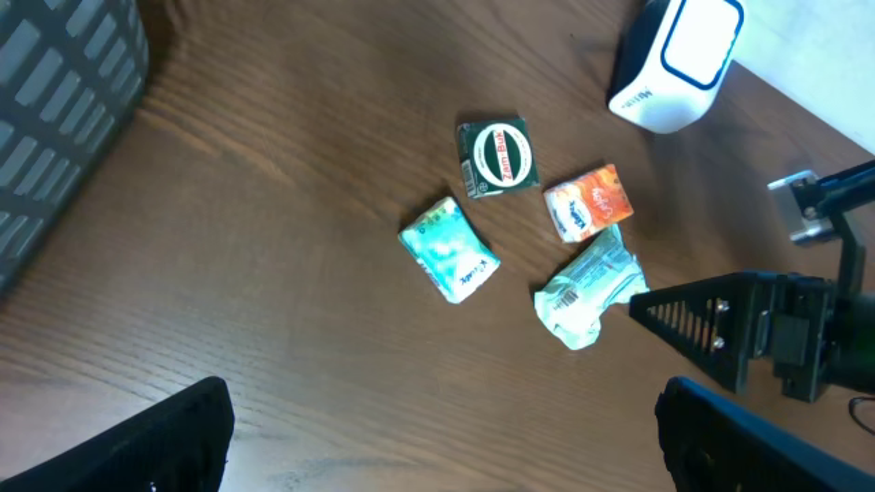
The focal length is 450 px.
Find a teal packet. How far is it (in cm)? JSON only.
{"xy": [445, 246], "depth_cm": 35.5}
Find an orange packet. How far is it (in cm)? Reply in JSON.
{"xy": [588, 202], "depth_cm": 41.1}
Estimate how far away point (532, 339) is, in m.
0.41
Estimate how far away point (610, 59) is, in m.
0.47
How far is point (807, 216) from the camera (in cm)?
25.7
